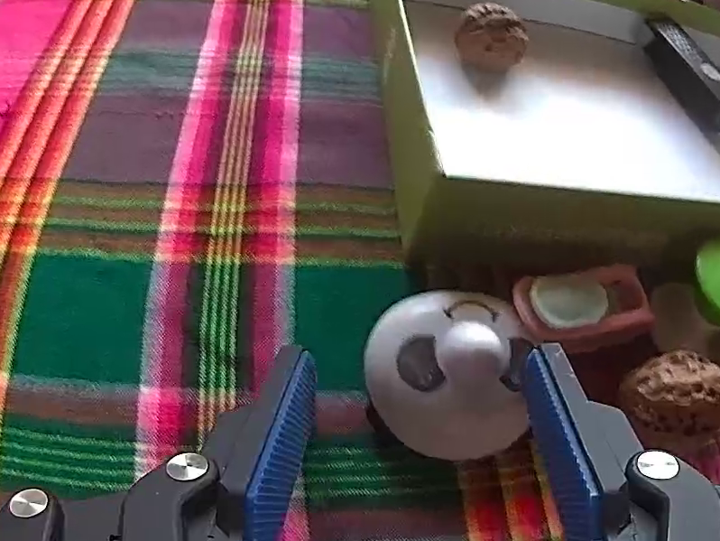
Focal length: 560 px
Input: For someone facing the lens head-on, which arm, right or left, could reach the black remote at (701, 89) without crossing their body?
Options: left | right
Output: left
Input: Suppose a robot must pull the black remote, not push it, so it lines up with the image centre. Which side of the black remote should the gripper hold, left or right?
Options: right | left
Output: left
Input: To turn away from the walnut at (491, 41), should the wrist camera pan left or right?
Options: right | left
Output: left
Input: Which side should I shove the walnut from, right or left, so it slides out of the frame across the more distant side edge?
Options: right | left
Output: right
